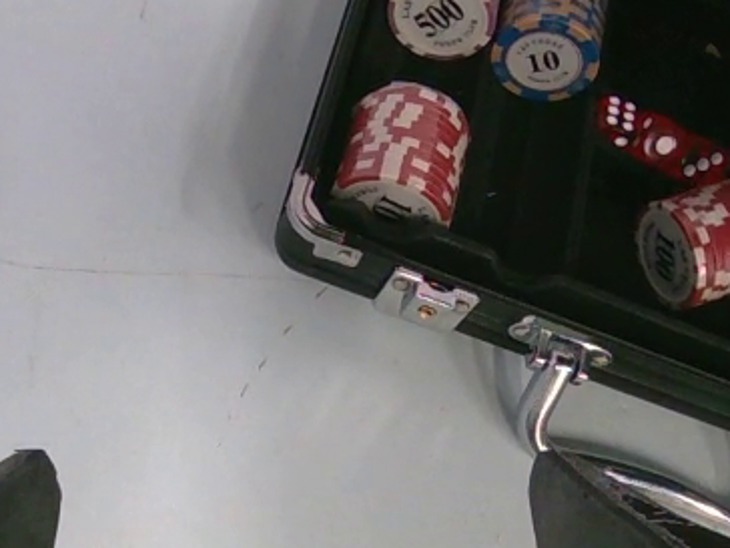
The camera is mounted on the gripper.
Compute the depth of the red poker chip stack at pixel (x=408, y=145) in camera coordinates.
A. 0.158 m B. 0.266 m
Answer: B. 0.266 m
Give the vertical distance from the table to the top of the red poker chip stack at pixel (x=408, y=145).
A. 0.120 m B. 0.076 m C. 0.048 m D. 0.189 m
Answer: C. 0.048 m
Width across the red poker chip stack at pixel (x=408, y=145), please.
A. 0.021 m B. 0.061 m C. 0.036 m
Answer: C. 0.036 m
